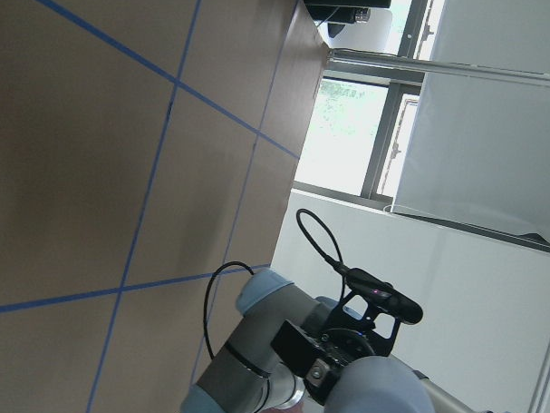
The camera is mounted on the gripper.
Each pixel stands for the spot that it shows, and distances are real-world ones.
Tell me how far it is between the spot at x=279, y=276 and the spot at x=294, y=41. Tell me briefly.

Roughly 623 millimetres in a straight line.

Work out how far the spot at x=294, y=41 is from the camera's viewpoint. Tell me briefly.

Maybe 983 millimetres.

What's the camera's distance to the spot at x=178, y=299? Answer in a sentence.

The camera is 832 millimetres from the spot at x=178, y=299.

Range to the spot at x=197, y=183? Tell me briefly.

Around 785 millimetres.

What distance separates the spot at x=267, y=367 from the camera? Answer in a sentence.

The depth is 470 millimetres.

